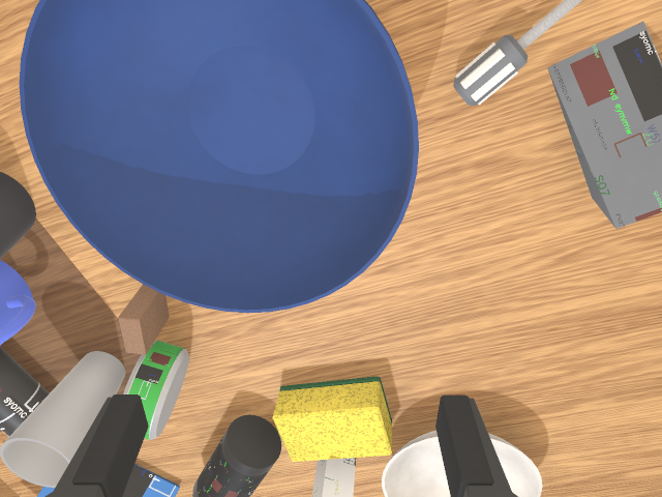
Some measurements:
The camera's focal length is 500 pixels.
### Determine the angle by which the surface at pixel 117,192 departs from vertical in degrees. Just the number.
34

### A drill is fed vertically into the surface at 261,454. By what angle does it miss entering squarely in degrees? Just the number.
90

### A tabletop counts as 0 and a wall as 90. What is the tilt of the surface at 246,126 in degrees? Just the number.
0

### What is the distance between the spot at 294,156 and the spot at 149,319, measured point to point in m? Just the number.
0.191

